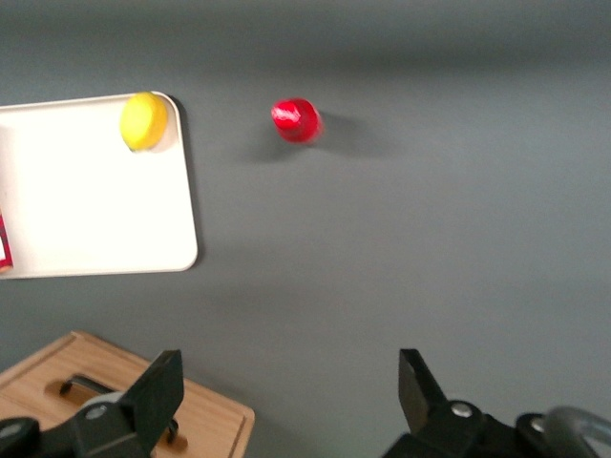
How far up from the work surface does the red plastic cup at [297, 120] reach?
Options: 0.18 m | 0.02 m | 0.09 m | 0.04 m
0.18 m
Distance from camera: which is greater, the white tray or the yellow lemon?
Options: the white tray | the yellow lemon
the white tray
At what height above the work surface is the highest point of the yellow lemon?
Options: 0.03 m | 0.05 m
0.05 m
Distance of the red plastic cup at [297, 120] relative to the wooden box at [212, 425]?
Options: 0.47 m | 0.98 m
0.47 m
